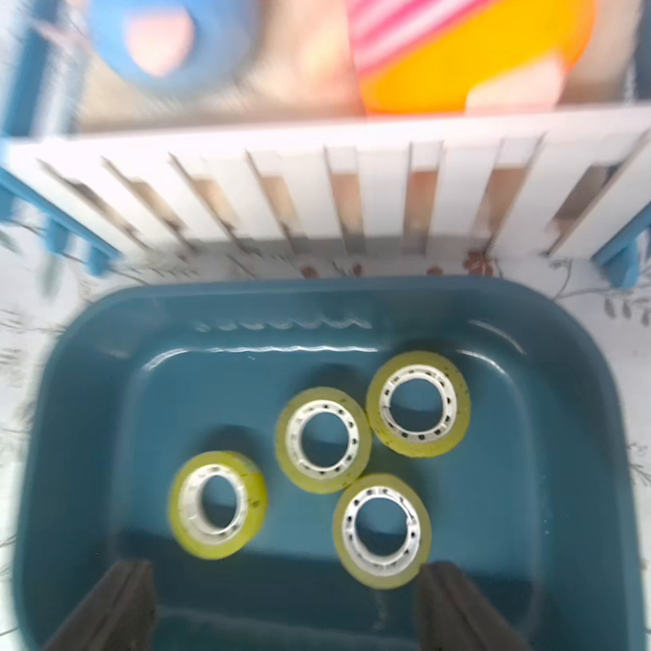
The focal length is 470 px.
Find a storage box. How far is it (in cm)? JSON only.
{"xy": [68, 493], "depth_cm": 23.3}
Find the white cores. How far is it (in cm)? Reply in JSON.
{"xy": [380, 530], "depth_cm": 23.5}
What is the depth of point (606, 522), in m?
0.17
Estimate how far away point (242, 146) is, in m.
0.18
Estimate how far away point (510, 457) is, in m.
0.23
